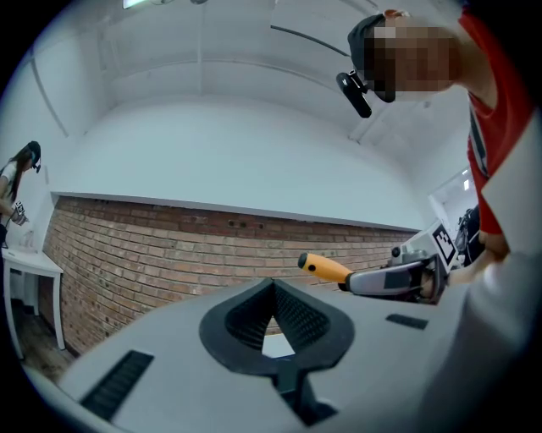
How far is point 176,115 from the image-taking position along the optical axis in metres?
0.920

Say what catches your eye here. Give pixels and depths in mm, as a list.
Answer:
- screwdriver [326,267]: 141 mm

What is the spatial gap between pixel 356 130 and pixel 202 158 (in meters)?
2.015

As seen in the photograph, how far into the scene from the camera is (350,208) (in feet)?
3.117

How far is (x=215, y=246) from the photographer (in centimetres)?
71.5

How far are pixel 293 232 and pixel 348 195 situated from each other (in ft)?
2.006

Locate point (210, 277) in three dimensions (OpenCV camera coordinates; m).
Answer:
(-0.341, 0.346, 0.638)

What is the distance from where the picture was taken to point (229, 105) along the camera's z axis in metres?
1.170

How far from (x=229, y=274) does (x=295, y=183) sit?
74.2 cm

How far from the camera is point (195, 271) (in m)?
0.628

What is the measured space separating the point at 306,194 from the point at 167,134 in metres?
1.271

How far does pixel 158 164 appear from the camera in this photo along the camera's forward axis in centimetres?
67.8

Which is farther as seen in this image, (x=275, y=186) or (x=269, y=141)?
(x=269, y=141)

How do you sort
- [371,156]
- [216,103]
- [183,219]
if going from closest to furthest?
[183,219], [216,103], [371,156]

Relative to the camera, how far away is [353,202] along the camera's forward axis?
99.6 cm

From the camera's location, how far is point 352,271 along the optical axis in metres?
0.876

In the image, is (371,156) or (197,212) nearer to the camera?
(197,212)

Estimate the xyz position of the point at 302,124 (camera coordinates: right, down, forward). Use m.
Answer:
(0.384, -1.123, 1.347)
